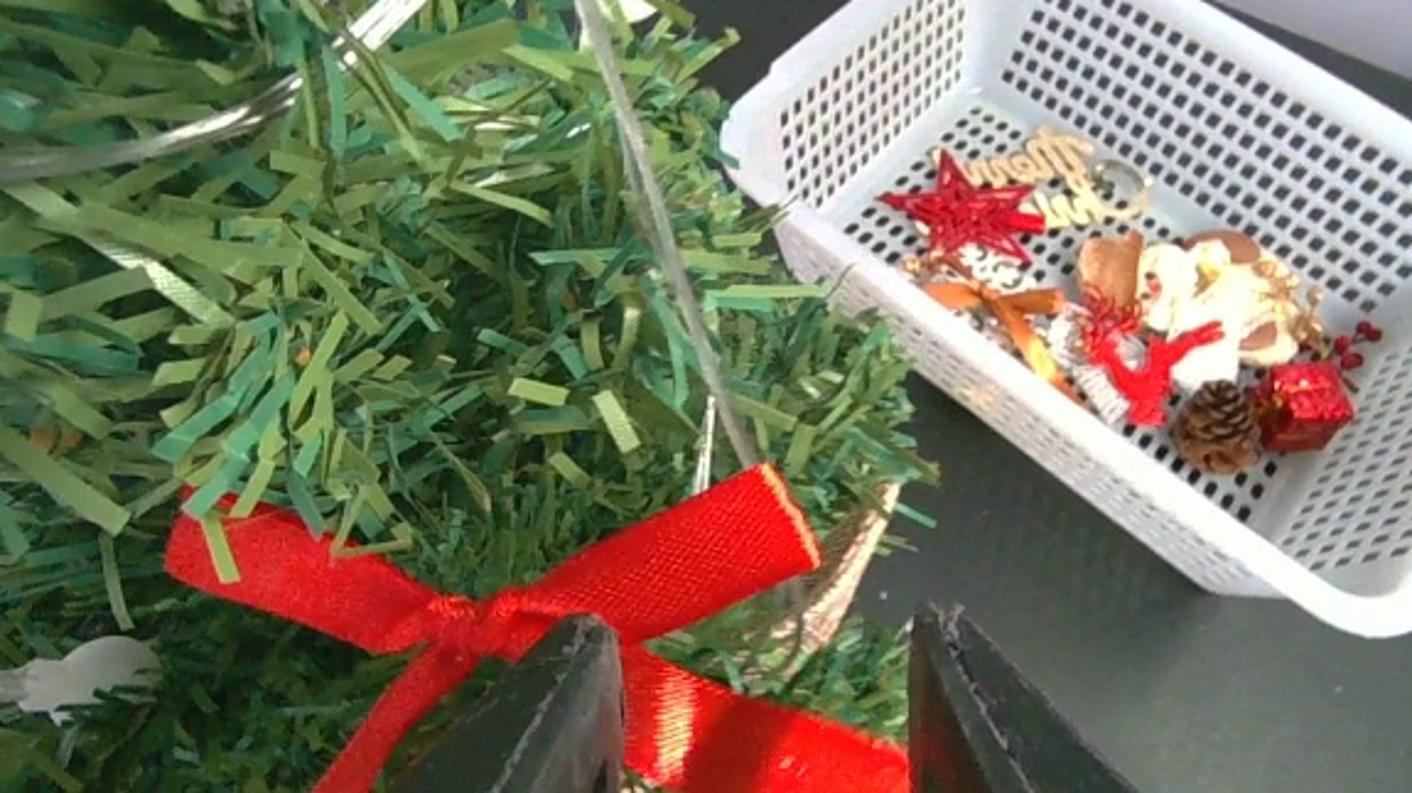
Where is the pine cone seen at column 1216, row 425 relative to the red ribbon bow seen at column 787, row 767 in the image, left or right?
right
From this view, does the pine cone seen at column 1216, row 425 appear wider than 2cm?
yes
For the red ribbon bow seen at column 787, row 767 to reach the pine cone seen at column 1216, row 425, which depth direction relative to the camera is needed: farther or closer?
farther
